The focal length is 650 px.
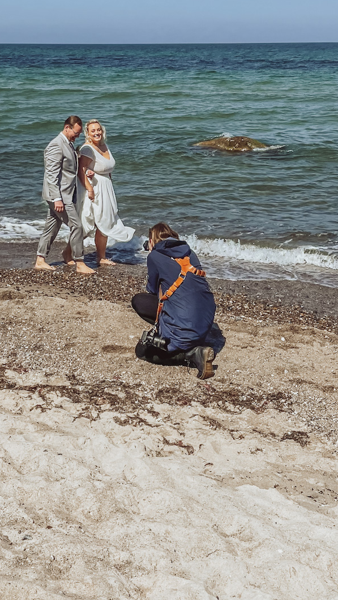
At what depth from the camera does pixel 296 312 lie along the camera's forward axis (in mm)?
7356

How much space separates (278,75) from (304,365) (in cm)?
3985

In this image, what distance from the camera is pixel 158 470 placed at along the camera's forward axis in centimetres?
429

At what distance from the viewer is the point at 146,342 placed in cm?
583

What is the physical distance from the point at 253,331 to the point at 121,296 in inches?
67.8

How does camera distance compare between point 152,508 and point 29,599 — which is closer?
point 29,599

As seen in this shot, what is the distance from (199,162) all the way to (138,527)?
481 inches

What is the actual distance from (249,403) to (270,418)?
10.1 inches

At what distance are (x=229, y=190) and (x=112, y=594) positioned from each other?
10133 mm

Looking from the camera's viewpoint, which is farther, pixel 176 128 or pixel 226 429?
pixel 176 128

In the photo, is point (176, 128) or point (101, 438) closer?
point (101, 438)

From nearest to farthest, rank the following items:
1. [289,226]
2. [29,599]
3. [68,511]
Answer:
[29,599] < [68,511] < [289,226]

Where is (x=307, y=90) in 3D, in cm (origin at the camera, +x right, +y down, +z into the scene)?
(692, -1048, 3184)

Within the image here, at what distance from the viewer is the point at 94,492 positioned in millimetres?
4026

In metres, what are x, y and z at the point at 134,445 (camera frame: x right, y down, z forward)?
(-0.24, 0.98, 4.57)

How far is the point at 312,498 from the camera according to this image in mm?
4219

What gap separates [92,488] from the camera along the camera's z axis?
4.06 metres

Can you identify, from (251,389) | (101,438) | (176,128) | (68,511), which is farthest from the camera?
(176,128)

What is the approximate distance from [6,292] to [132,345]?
189 centimetres

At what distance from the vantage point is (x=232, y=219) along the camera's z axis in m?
10.8

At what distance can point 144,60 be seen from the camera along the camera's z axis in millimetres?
61499

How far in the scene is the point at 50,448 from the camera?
4442mm

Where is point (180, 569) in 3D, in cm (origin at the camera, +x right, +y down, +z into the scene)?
(5, 135, 347)
